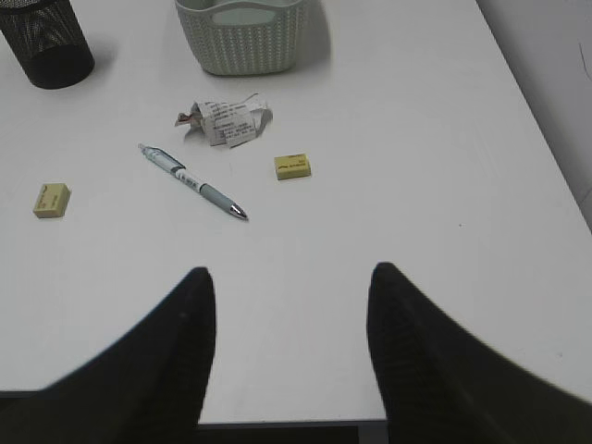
1. camera to the pen distance pls
Around 43.3 cm
2. Please estimate the fingertips' distance from the basket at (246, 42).
Around 42.6 cm
3. In a straight line, how far is the waste paper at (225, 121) from the fingertips?
Around 35.8 cm
4. need to line the fingers up with the pen, which way, left or right?
Left
5. Moving forward 16 cm along where it's aimed, does the hand stay short of the eraser? (yes/no)
Yes
